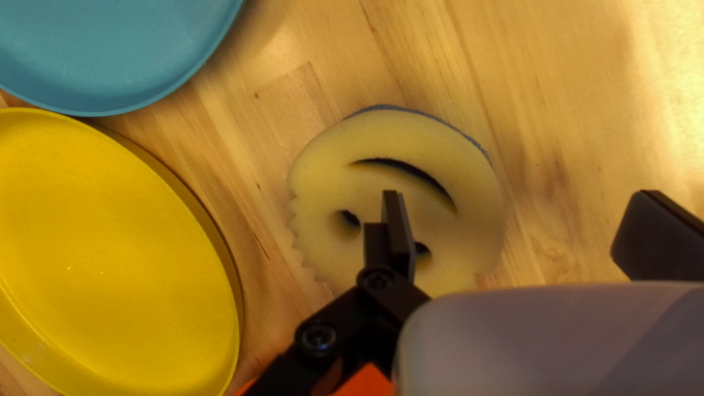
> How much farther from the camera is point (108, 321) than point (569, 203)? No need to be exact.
That's about 12 cm.
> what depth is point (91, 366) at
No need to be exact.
I'd estimate 34 cm.
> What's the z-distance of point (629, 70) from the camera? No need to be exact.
Its depth is about 17 cm.
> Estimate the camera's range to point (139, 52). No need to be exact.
Roughly 22 cm from the viewpoint.
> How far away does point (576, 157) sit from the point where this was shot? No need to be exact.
Depth: 18 cm.
